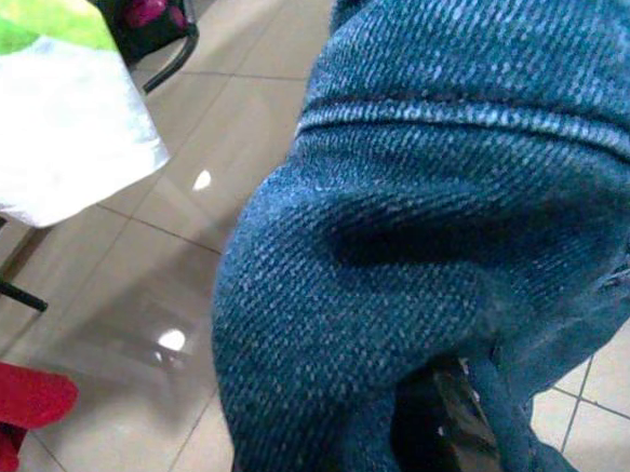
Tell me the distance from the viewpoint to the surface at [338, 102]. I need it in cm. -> 6.8
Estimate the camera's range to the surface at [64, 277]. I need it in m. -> 1.184
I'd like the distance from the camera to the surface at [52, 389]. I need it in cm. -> 38.1
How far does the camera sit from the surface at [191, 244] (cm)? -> 106.8
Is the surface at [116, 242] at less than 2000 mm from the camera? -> yes
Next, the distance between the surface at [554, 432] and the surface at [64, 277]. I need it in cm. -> 120.0
